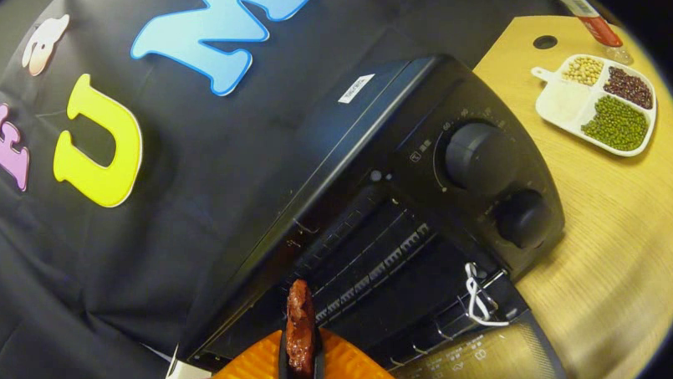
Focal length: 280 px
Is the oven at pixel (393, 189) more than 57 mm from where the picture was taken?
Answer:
Yes.
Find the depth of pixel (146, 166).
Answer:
Roughly 477 mm.
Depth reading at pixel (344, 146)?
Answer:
Roughly 116 mm.
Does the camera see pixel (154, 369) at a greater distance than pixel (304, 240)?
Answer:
Yes.
